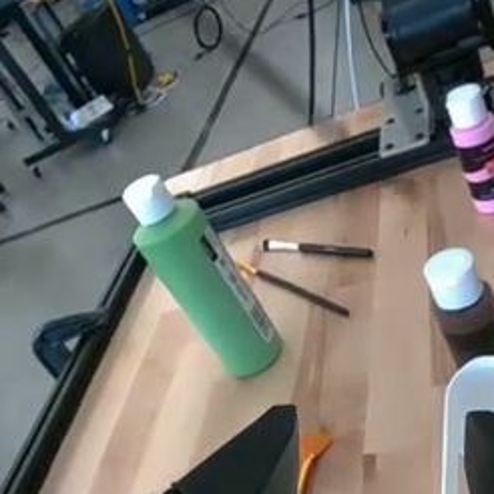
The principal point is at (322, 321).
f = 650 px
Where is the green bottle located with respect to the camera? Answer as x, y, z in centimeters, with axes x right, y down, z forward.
-9.4, -5.1, 42.2
